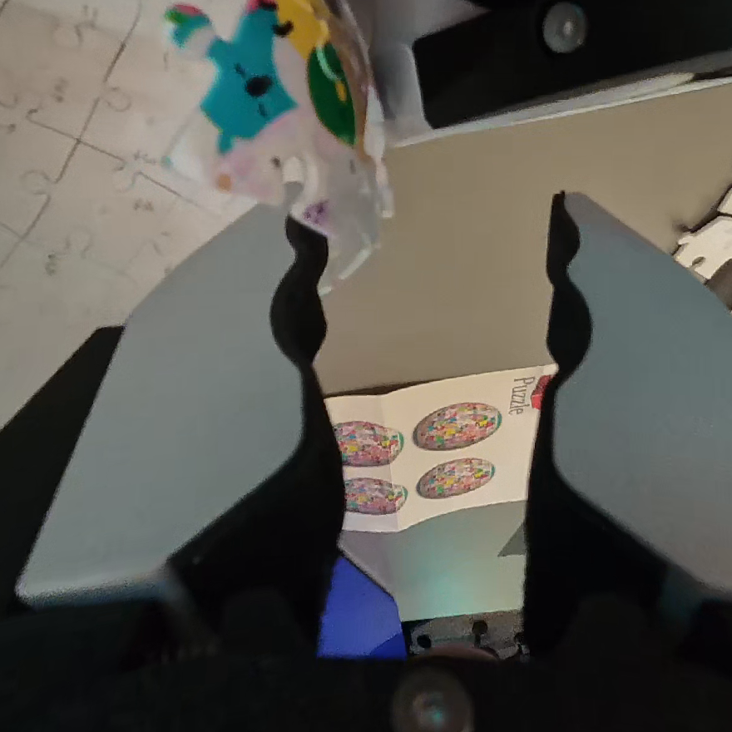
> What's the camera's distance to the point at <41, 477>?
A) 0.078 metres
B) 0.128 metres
A)
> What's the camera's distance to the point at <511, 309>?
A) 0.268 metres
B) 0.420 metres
A)
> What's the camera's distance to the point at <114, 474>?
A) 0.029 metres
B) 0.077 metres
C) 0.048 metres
B)
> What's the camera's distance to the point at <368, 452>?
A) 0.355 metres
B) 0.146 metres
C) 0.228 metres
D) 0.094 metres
A)
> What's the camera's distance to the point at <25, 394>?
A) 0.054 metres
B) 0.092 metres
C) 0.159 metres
C)
